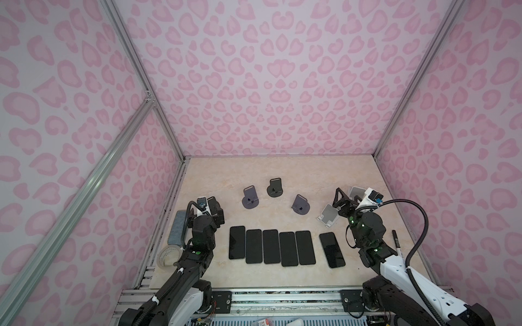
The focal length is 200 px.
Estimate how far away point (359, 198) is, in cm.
79.3
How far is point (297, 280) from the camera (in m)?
0.802
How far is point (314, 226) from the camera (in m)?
0.943
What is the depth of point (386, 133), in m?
1.128
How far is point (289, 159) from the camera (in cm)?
121.9
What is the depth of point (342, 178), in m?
1.133
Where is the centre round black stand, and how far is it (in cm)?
(275, 189), 102.3 cm
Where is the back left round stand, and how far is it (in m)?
(250, 200), 0.976 m
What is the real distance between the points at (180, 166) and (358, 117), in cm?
104.7
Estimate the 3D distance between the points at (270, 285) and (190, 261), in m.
0.353
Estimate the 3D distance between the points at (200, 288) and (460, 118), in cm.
107.8
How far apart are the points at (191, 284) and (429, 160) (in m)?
1.031
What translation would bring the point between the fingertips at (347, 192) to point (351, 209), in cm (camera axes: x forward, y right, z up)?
-9.1, -1.9, -4.9
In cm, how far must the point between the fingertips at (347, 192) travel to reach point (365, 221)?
21.1
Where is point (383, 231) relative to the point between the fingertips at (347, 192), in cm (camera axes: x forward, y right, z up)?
-21.7, 2.0, -9.1
